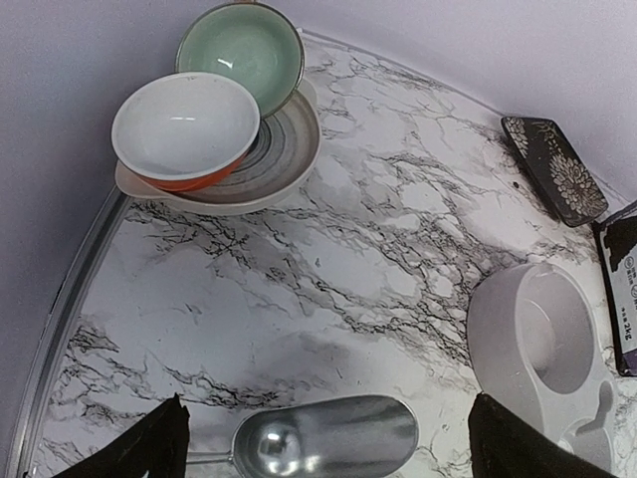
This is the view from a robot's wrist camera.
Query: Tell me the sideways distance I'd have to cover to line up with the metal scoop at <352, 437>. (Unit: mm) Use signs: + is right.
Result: 16
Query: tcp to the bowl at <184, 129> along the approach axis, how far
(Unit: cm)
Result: 21
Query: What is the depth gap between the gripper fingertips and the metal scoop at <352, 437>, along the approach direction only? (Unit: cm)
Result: 5
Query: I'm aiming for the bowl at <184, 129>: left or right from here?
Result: left
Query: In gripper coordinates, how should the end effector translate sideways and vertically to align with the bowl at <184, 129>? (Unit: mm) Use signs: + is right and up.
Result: (-121, 69)
